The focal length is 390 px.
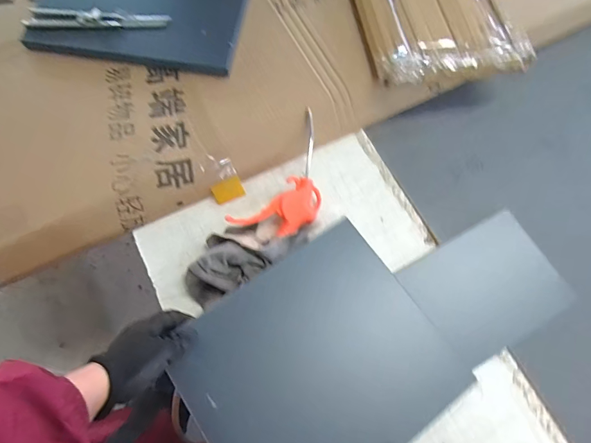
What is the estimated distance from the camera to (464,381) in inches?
18.30

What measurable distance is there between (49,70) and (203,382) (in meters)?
0.501

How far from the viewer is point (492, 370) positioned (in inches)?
19.71

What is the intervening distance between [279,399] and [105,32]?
560 millimetres

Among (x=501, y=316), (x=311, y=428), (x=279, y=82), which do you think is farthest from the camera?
(x=279, y=82)

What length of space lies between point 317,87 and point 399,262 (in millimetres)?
282

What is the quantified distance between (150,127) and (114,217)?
0.447ft

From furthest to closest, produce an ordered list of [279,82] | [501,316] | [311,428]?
[279,82] → [501,316] → [311,428]

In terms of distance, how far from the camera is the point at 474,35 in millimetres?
562

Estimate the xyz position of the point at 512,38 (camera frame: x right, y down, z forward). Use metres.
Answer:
(0.314, -0.264, 0.558)

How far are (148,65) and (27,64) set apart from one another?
174 millimetres

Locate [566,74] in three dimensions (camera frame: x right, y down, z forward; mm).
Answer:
(456, -248, 651)

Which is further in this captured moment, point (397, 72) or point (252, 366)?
point (397, 72)

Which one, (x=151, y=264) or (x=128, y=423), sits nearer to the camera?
(x=128, y=423)

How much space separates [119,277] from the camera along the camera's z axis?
3.963 ft

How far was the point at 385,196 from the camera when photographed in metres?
0.585

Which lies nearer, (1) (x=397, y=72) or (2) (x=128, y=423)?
(2) (x=128, y=423)

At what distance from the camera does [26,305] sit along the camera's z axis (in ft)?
4.039

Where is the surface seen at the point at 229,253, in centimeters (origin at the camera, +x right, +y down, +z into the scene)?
(-8.5, 4.1, 49.9)

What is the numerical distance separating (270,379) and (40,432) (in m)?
0.235

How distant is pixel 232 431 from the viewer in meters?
0.435

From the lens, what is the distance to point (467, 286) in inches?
20.25

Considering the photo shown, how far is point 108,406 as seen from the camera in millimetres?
371
